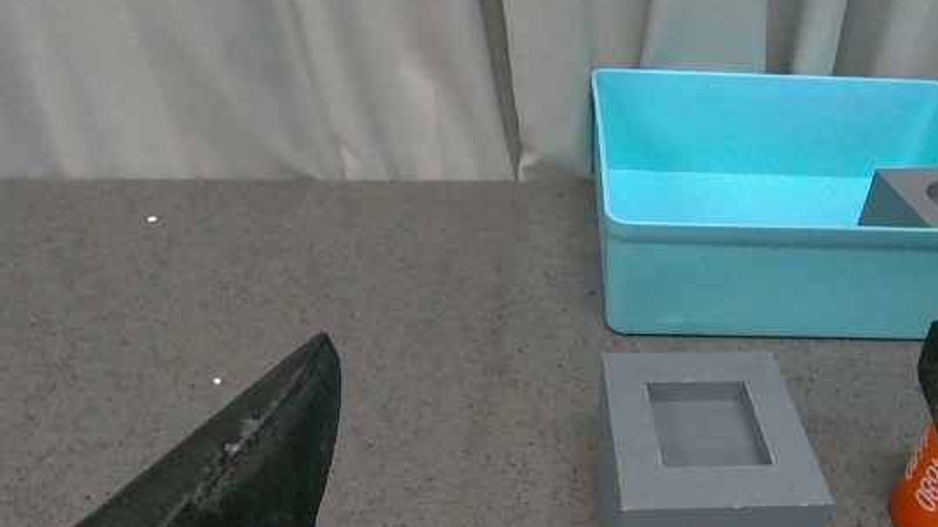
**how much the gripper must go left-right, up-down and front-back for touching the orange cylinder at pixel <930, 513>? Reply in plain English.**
To get to the orange cylinder at pixel <930, 513>: 17.6 cm to the right, 22.8 cm down and 14.5 cm forward.

